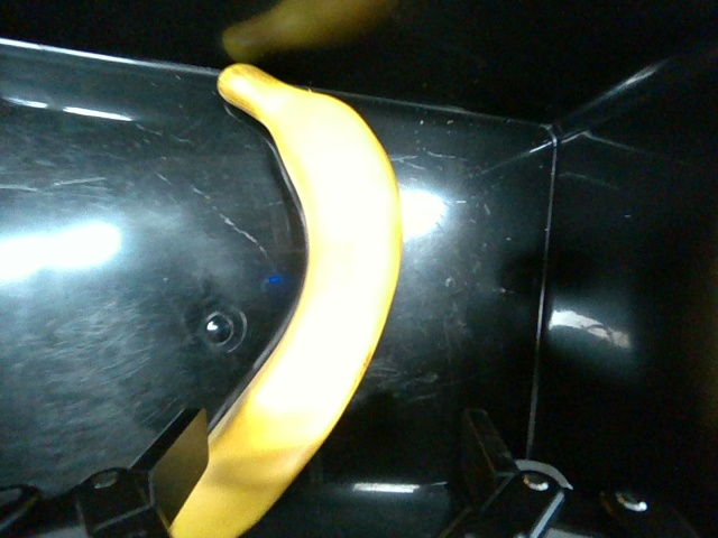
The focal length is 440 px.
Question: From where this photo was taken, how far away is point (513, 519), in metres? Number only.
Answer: 0.089

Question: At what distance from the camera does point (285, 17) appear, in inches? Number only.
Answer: 5.9

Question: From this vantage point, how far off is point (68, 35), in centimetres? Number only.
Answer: 17.1

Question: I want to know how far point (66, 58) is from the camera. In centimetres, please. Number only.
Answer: 18.0

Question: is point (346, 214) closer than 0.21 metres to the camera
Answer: yes

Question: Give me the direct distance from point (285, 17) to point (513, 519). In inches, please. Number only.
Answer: 6.4

